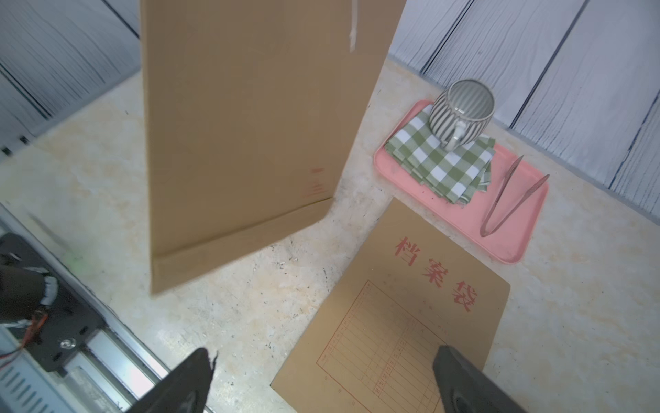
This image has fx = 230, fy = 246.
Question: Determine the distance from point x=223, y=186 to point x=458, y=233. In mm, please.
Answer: Approximately 392mm.

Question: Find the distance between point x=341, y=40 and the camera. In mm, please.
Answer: That's 161mm.

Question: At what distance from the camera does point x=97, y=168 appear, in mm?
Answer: Estimated at 384mm.

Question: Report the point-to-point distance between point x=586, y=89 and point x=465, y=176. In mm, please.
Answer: It comes to 265mm.

